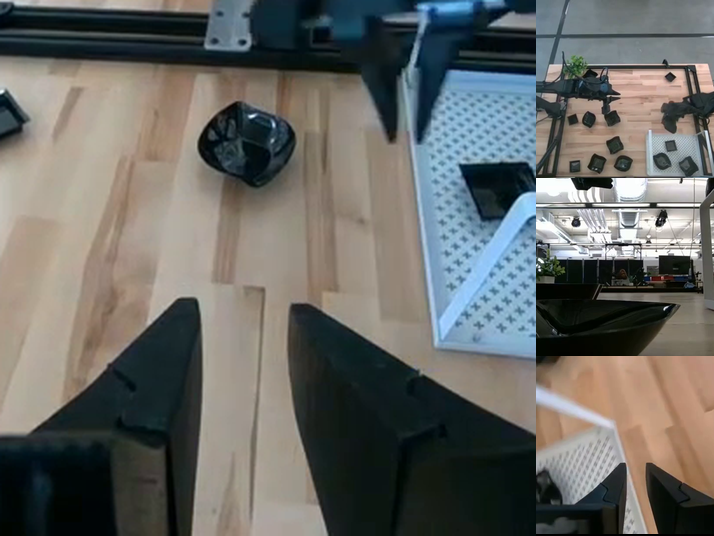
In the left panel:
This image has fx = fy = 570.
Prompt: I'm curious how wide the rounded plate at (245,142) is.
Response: about 8.3 cm

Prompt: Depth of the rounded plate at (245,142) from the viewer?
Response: about 51.5 cm

